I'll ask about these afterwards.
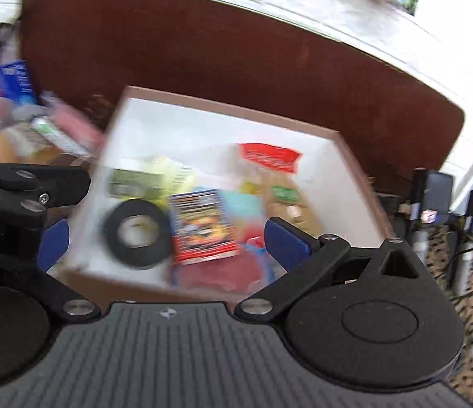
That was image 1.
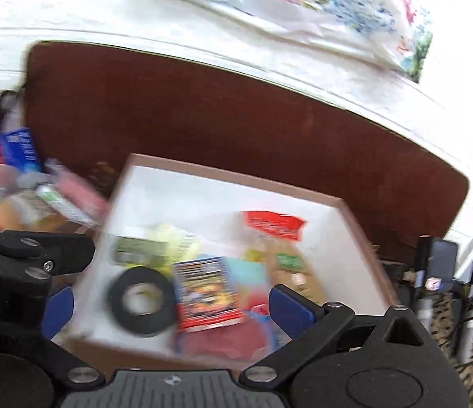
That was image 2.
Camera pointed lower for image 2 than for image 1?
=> no
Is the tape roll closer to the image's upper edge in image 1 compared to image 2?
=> yes
